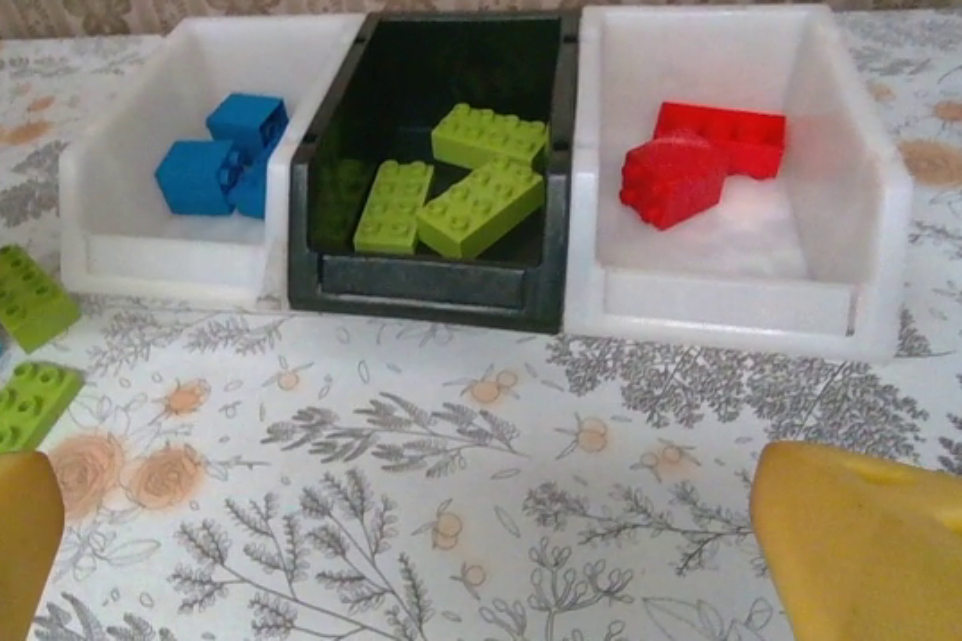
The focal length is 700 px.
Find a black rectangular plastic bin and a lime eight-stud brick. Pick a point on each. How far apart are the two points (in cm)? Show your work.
Black rectangular plastic bin: at (414, 65), depth ≈ 41.3 cm
Lime eight-stud brick: at (31, 307), depth ≈ 35.1 cm
Difference in the image plane ≈ 23.7 cm
Depth difference = 41.3 - 35.1 = 6.2 cm
Total distance = √(difference in the image plane² + depth difference²) = √(23.7² + 6.2²) = 24.5 cm
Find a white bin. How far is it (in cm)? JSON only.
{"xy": [805, 253], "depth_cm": 32.7}
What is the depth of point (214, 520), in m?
0.275
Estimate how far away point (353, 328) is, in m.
0.337
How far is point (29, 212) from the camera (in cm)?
44.1
